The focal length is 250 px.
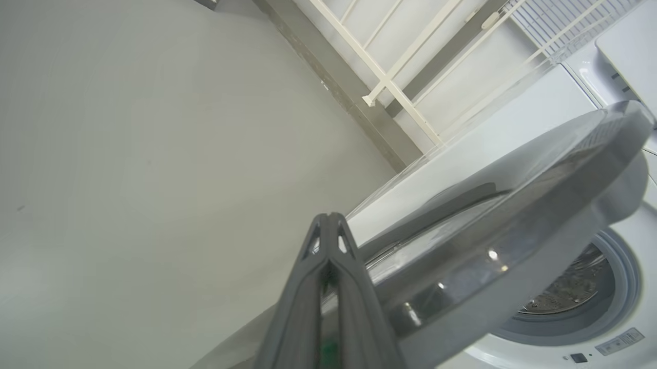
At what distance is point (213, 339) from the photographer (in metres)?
0.549

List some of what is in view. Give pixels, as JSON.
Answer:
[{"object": "white railing", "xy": [390, 87]}]
